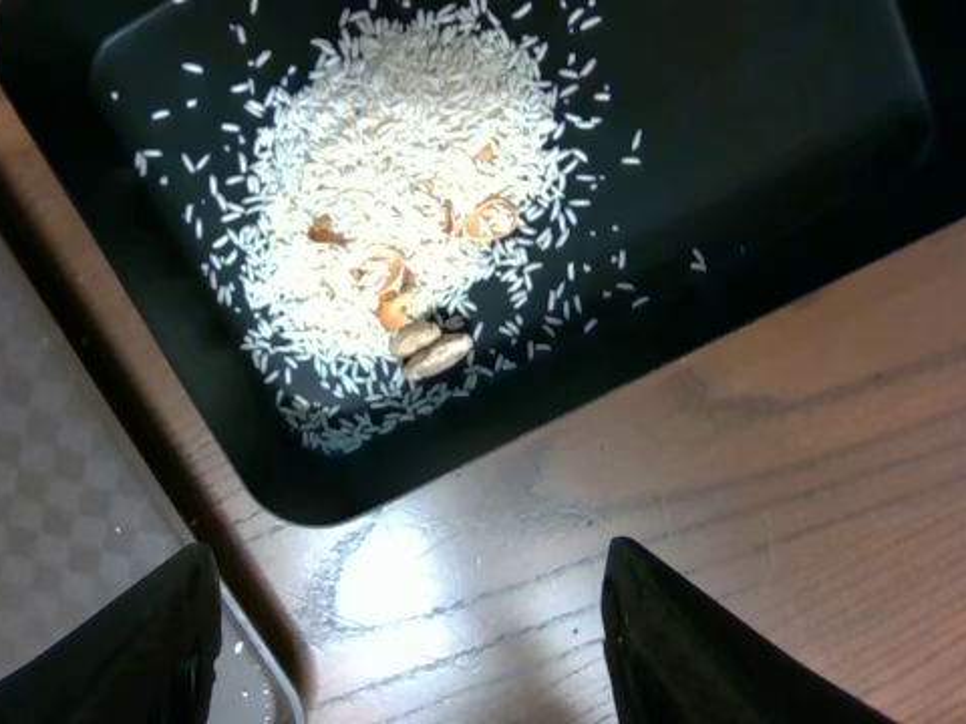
sideways and vertical correction to aim the gripper at the black tray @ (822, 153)? Answer in a sentence. -> Lining the jaws up with the black tray requires a translation of 145 mm right and 43 mm up.
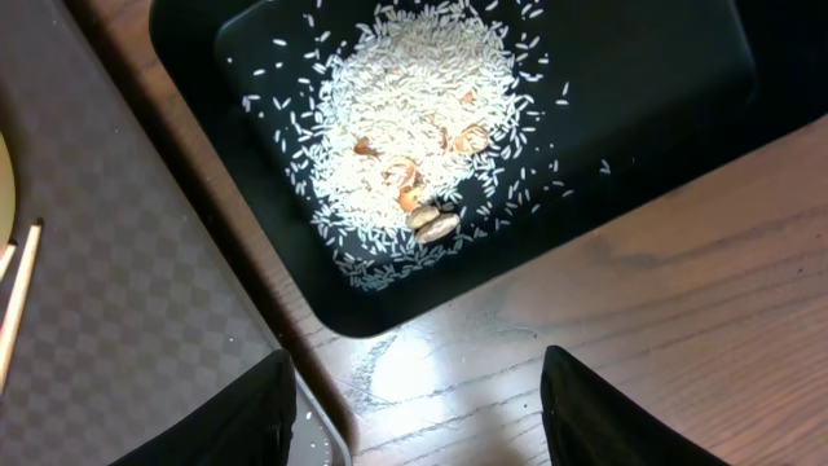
sideways and vertical correction to aim the gripper at the black tray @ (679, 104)? Answer in a sentence. -> Lining the jaws up with the black tray requires a translation of 143 mm right and 40 mm up.
